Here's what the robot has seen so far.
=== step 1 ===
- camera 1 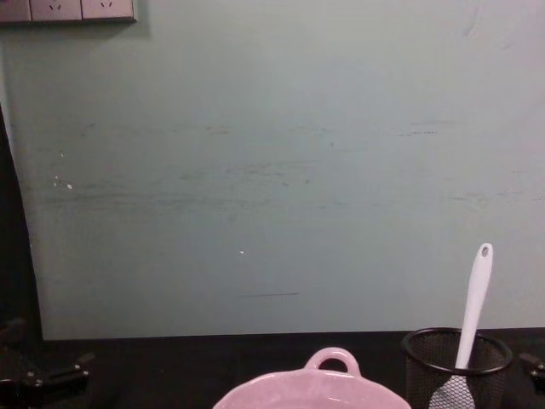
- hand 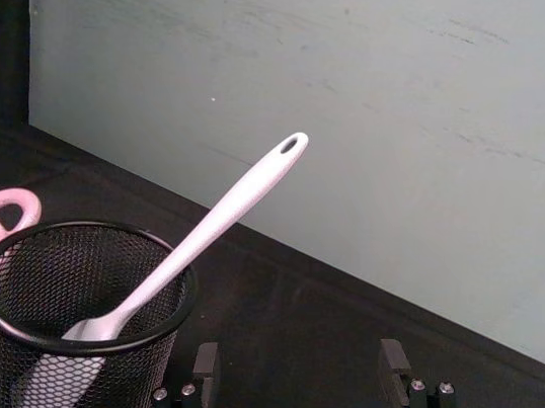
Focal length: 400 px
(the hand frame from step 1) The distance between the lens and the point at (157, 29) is 72.3 cm.
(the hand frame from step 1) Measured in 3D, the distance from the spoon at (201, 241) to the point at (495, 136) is 58.3 cm.
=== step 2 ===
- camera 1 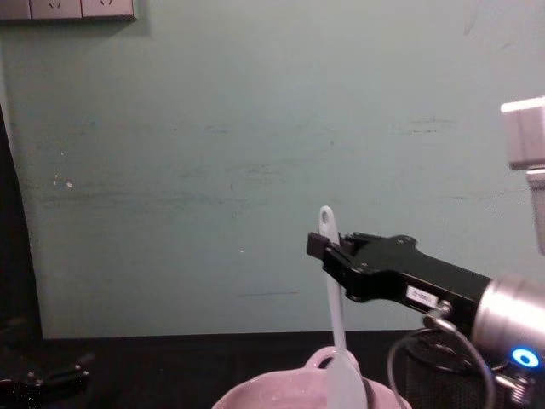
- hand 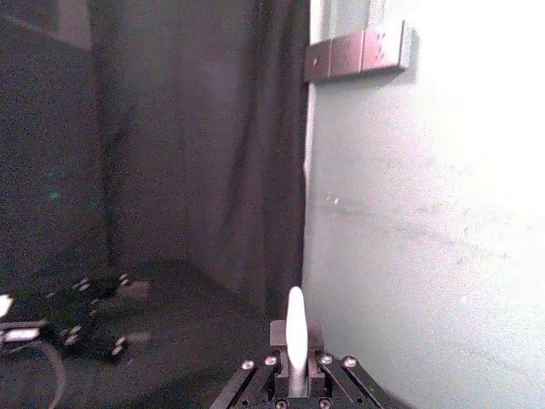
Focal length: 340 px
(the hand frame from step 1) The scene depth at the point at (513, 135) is 61.0 cm.
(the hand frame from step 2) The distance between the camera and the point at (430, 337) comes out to 68.0 cm.
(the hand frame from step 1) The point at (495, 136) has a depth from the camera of 61.8 cm.
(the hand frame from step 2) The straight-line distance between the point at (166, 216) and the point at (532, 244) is 74.9 cm.
